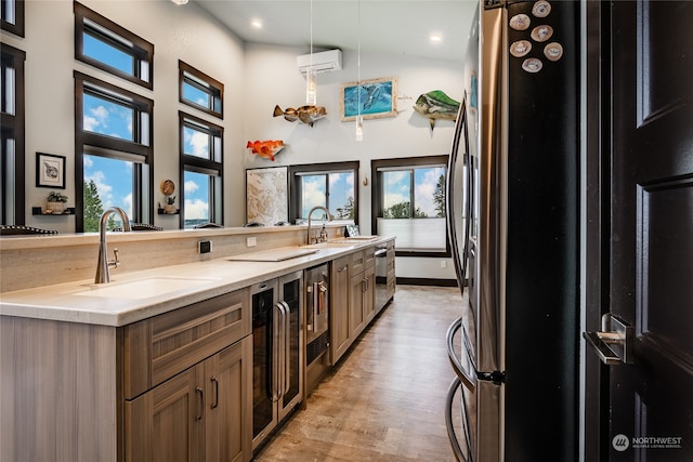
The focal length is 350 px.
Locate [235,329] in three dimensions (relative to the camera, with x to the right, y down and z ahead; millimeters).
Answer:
(-465, 413, 1450)

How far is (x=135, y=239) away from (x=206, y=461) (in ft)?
3.65

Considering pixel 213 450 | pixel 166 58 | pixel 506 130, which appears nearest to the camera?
pixel 506 130

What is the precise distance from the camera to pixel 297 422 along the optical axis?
6.60 feet

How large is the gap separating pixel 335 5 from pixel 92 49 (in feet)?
10.8

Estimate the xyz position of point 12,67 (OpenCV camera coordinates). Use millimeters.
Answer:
(-3484, -1705, 3607)

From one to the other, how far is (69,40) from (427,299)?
223 inches

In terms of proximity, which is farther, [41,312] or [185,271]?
[185,271]

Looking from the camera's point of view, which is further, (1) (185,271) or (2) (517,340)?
(1) (185,271)

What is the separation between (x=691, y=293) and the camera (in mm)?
547

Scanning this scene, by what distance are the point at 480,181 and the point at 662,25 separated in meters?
0.50

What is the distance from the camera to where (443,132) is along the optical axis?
615cm

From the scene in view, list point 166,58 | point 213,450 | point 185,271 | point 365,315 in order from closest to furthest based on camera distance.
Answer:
point 213,450
point 185,271
point 365,315
point 166,58

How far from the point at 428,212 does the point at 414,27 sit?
9.91 feet

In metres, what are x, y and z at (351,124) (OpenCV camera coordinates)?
(0.09, -2.06, 6.72)

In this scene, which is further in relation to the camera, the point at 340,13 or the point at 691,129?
the point at 340,13

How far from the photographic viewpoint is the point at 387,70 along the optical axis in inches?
255

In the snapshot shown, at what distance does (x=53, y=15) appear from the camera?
154 inches

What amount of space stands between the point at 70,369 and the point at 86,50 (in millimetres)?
4909

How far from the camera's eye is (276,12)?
18.9 ft

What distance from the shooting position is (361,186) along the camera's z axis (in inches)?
263

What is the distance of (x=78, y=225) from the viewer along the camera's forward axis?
4223 mm

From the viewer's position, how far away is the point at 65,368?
103 centimetres
